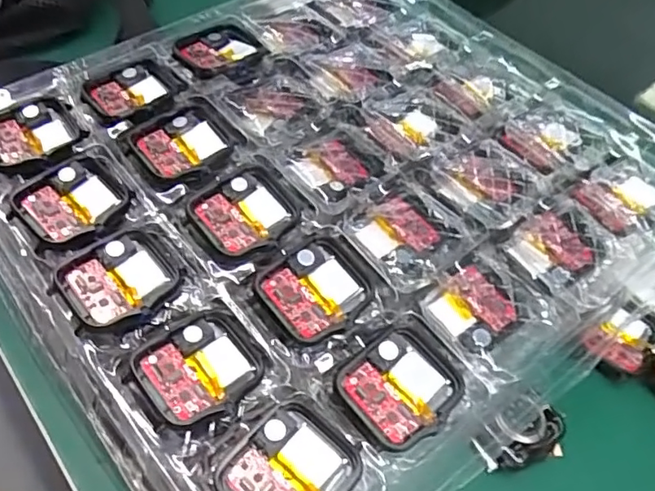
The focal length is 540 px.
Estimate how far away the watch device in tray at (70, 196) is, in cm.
23.6
